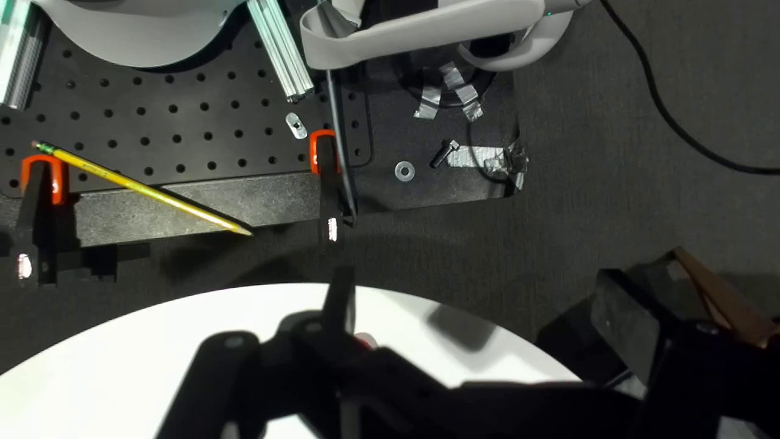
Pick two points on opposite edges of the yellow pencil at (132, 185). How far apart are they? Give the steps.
True size ≈ 21.5 cm
Opposite edges: (33, 143), (250, 235)
Size in the image = sqrt((250 - 33)^2 + (235 - 143)^2) = 236 px
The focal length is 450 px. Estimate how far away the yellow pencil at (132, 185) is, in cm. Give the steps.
Depth = focal length * true size / size in the image = 450 * 21.5 / 236 = 41.0 cm
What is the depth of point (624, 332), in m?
0.139
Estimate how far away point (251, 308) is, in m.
0.460
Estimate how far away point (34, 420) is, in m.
0.430
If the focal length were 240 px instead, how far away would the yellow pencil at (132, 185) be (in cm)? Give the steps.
Depth = focal length * true size / size in the image = 240 * 21.5 / 236 = 21.9 cm
